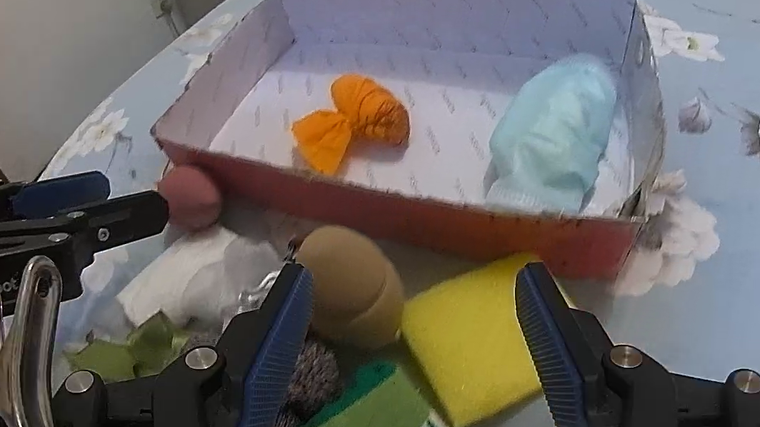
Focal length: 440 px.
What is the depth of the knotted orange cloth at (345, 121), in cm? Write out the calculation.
True span ≈ 6.4 cm
Edges: (295, 144), (397, 99)
Span in pixels = √((397 - 295)² + (144 - 99)²) = 111 px
Depth = focal length · true span / span in pixels = 440 · 6.4 / 111 = 25.4 cm
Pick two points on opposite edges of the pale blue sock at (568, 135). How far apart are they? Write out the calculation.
True span ≈ 6.0 cm
Edges: (500, 119), (607, 145)
Span in pixels = √((607 - 500)² + (145 - 119)²) = 110 px
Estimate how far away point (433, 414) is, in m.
0.142
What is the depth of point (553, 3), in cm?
26.3
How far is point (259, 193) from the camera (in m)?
0.234
